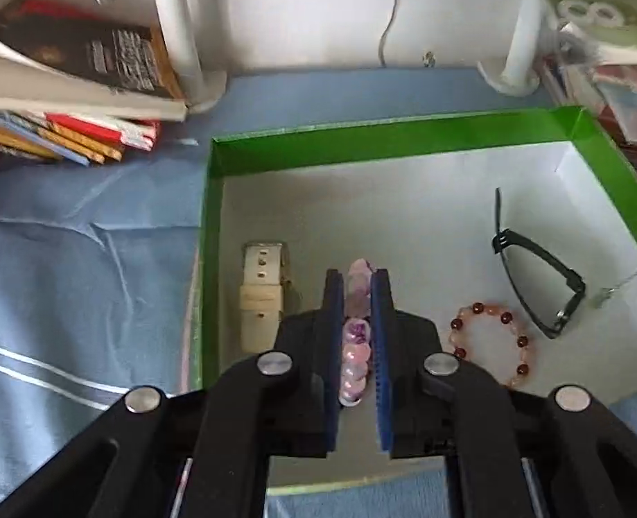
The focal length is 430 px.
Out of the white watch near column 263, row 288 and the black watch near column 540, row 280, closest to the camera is the white watch.
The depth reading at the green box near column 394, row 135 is 0.27 metres.
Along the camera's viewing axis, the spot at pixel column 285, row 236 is 0.29 metres out.
